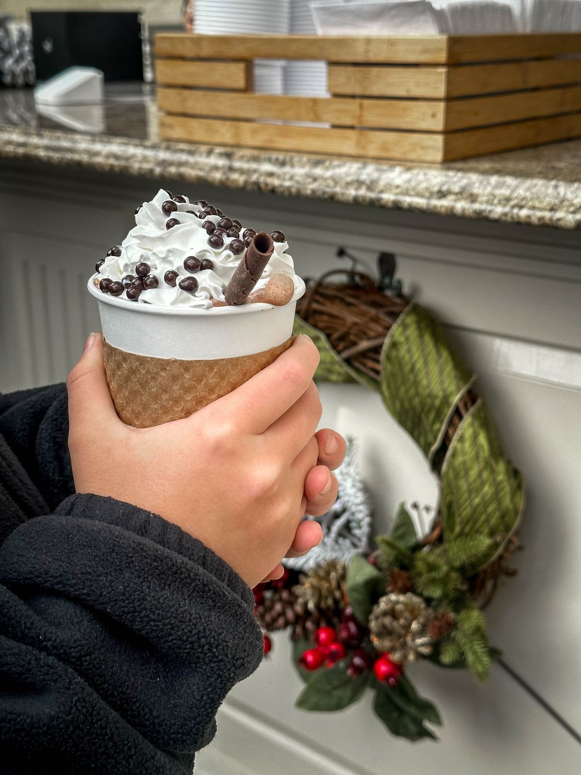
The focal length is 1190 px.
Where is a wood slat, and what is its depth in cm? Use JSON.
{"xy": [304, 47], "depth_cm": 97.3}
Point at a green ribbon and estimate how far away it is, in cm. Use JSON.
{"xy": [429, 416], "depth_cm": 101.2}
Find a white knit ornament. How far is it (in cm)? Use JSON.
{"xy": [342, 519], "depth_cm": 112.0}
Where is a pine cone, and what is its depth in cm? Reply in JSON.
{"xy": [401, 626], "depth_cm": 102.6}
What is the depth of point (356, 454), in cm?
112.8
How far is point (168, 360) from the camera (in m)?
0.689
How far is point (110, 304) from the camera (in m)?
0.688
